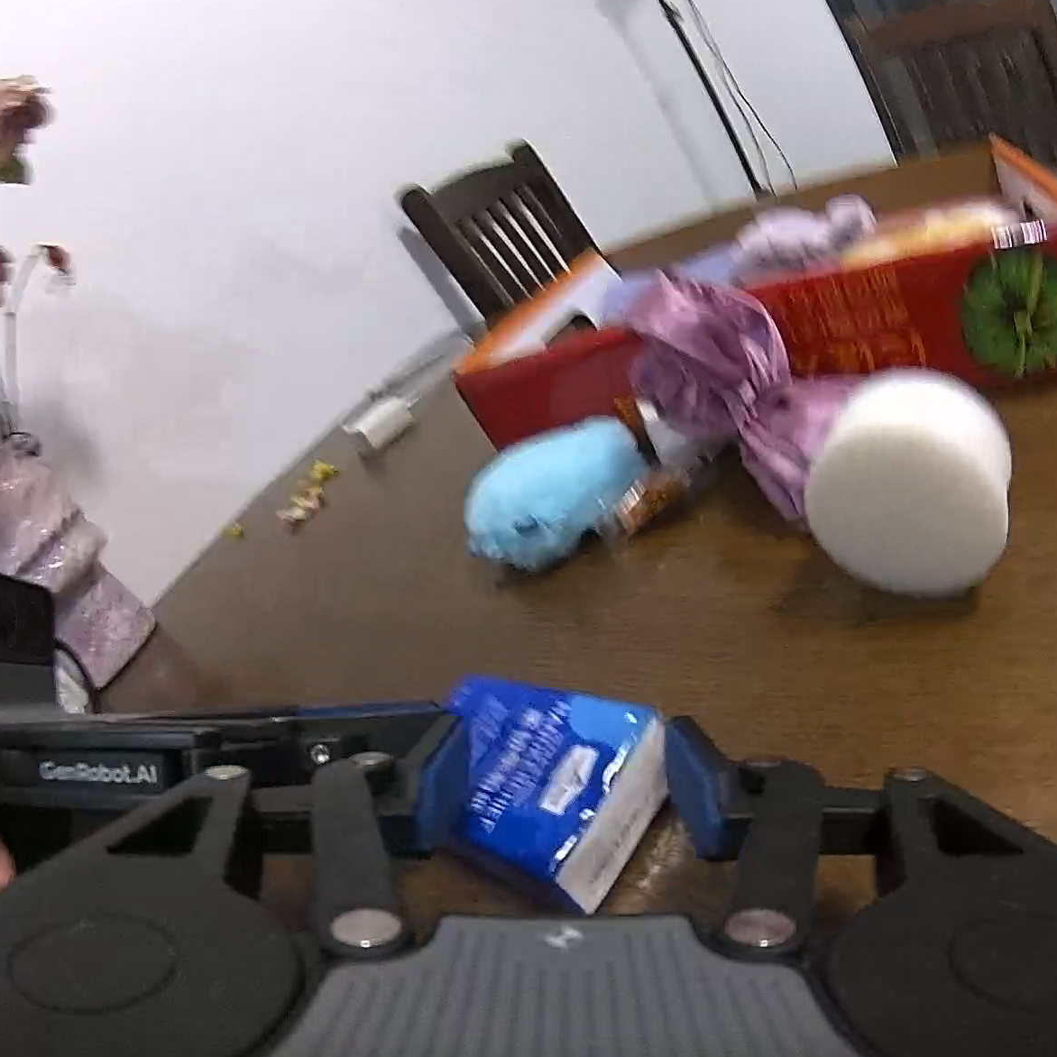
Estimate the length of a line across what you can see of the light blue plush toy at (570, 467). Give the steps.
Real span: about 8.7 cm
Edges: (482, 555), (618, 420)
Span in pixels = sqrt((618 - 482)^2 + (555 - 420)^2) = 192 px
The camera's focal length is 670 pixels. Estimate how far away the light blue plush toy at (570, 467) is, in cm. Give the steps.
Depth = focal length * real span / span in pixels = 670 * 8.7 / 192 = 30.4 cm
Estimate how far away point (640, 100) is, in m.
1.554
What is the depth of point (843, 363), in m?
0.260
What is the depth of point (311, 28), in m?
0.765
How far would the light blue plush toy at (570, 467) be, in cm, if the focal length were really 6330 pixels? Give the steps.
Depth = focal length * real span / span in pixels = 6330 * 8.7 / 192 = 286.8 cm
